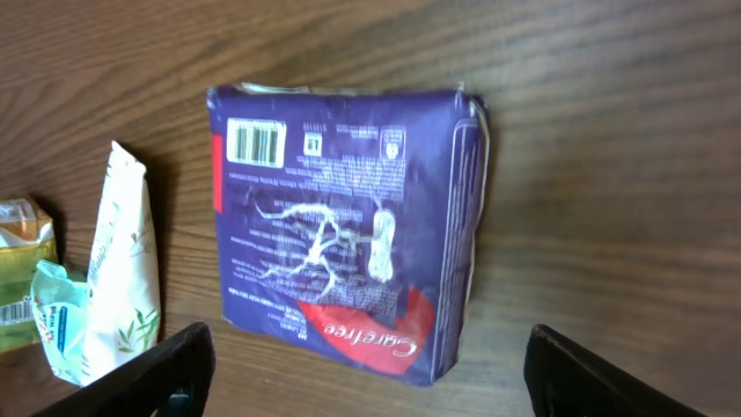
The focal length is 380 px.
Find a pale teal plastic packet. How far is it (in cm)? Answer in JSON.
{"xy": [58, 293], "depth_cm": 31.3}
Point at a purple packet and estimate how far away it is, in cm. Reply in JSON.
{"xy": [351, 169], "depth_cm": 15.3}
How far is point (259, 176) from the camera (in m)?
0.174
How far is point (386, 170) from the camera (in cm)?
14.7
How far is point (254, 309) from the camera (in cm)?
19.3
